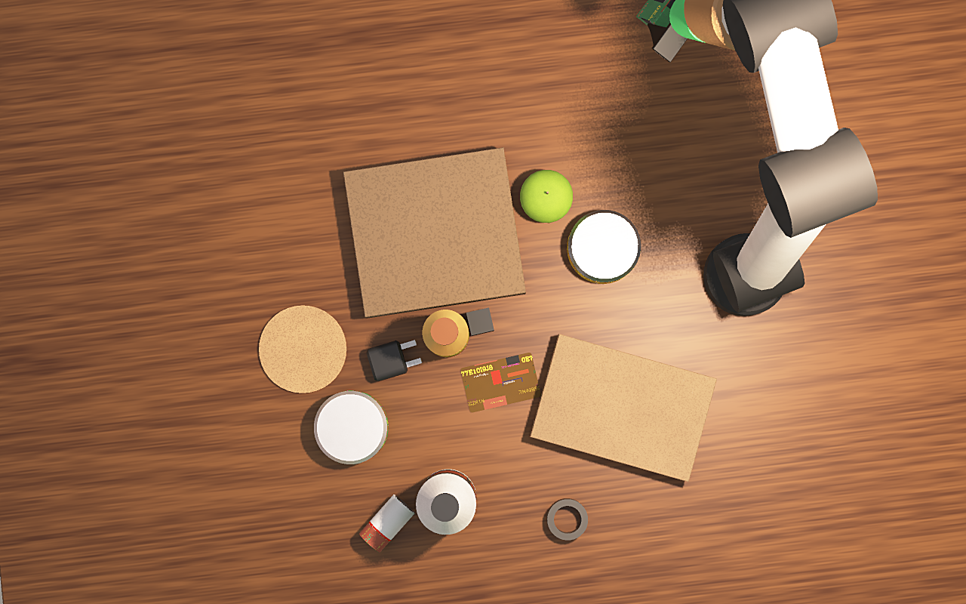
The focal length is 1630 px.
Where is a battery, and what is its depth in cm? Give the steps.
Position in the image: (386, 523)
Edges: (368, 544), (404, 503)
Size in pixels = √((404 − 368)² + (544 − 503)²) = 55 px
Real size ≈ 6.3 cm
Distance = focal length × real size ÷ size in pixels = 1630 × 6.3 ÷ 55 = 186.7 cm
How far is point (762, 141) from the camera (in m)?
1.936
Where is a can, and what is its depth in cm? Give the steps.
Position in the image: (351, 427)
Edges: (314, 427), (388, 427)
Size in pixels = 388 − 314 = 74 px
Real size ≈ 8.5 cm
Distance = focal length × real size ÷ size in pixels = 1630 × 8.5 ÷ 74 = 187.2 cm
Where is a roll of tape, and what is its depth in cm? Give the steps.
Position in the image: (578, 529)
Edges: (552, 504), (581, 533)
Size in pixels = √((581 − 552)² + (533 − 504)²) = 41 px
Real size ≈ 4.8 cm
Distance = focal length × real size ÷ size in pixels = 1630 × 4.8 ÷ 41 = 190.8 cm
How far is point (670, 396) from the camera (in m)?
1.887
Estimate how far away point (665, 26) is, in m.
1.695
